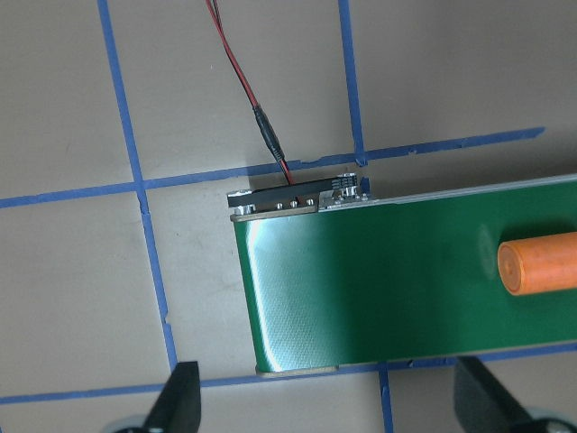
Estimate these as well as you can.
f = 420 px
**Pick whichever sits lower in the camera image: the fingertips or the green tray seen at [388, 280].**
the fingertips

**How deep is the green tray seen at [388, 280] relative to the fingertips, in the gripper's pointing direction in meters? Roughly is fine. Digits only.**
0.23

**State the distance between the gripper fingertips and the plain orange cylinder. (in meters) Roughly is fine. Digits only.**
0.27

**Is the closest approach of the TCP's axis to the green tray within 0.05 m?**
no

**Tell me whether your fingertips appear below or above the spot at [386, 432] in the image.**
above

